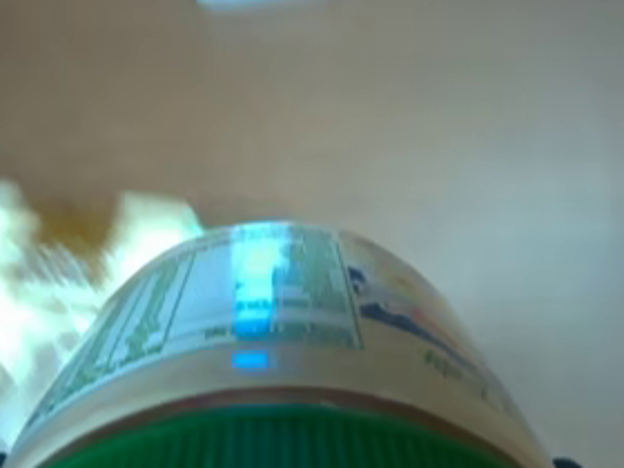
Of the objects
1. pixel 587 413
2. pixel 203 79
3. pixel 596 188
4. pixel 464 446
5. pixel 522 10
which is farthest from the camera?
pixel 203 79

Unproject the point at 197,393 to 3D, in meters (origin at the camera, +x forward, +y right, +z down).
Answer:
(0.070, -0.011, 0.015)

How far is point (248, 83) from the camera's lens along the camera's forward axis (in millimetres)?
483

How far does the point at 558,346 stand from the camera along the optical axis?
0.401 metres

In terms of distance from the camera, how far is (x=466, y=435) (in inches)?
2.80

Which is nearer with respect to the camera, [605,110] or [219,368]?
[219,368]

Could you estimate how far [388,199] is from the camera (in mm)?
443

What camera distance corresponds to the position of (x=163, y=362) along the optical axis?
2.99 inches

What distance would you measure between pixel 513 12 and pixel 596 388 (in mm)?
232

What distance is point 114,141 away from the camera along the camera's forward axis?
49.7 centimetres

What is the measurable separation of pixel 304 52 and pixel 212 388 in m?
0.431

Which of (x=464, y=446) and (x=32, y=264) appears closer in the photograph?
(x=464, y=446)

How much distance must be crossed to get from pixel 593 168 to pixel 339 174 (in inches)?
5.88

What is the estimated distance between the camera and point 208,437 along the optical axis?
64mm

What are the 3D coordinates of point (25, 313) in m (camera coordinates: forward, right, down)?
(0.451, -0.180, 0.050)

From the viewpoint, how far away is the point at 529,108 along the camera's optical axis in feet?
1.430

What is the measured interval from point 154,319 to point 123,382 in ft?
0.040

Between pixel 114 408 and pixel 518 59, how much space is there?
0.420 m

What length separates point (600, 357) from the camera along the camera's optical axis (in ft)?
1.295

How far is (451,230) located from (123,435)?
1.236 ft

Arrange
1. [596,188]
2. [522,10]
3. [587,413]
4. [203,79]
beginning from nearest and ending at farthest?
[587,413], [596,188], [522,10], [203,79]

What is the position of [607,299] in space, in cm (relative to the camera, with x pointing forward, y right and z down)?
(40.1, 16.3, 3.6)

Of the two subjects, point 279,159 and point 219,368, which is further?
point 279,159
